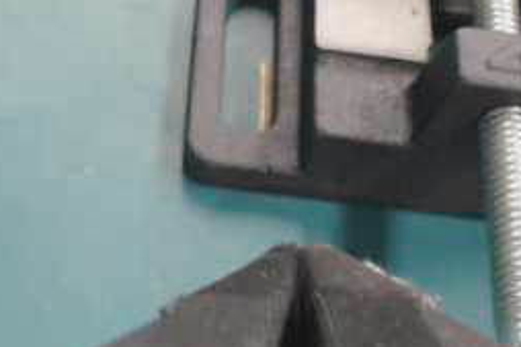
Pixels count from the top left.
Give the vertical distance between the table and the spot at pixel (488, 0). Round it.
Measured up from the table, the spot at pixel (488, 0) is at 4 cm.
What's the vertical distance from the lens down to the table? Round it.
The lens's height over the table is 28 cm.
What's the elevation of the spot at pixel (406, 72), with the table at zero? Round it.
Measured up from the table, the spot at pixel (406, 72) is at 3 cm.
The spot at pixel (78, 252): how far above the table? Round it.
Measured up from the table, the spot at pixel (78, 252) is at 0 cm.
